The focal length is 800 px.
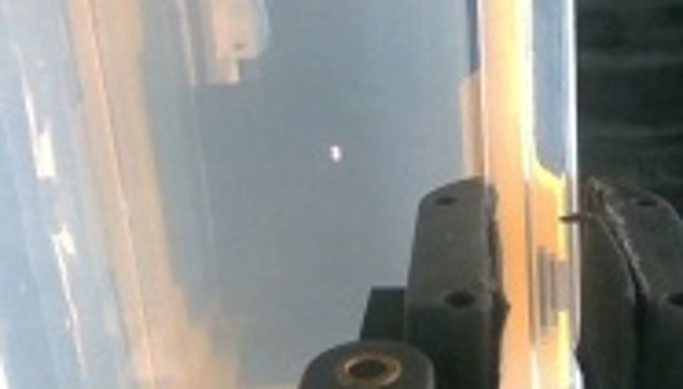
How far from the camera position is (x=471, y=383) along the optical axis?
0.078m

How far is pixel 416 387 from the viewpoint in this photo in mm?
70

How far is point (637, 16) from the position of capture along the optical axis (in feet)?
6.043

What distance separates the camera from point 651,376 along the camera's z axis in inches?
2.93

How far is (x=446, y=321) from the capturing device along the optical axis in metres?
0.078

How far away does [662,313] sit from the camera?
7.3 centimetres

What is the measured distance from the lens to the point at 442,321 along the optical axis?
0.255ft
